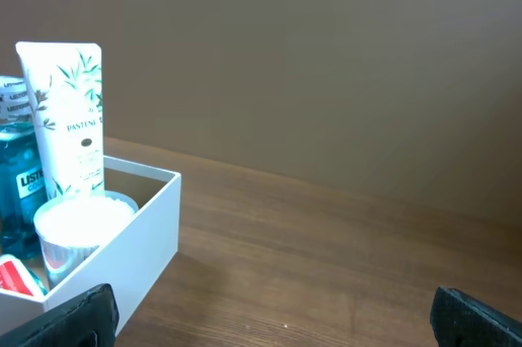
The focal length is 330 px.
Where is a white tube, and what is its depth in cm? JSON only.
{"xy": [61, 65], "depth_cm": 26.9}
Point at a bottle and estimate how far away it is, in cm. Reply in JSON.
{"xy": [9, 155], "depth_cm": 27.7}
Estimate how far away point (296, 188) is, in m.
0.595
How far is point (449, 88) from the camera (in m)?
0.532
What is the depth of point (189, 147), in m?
0.637
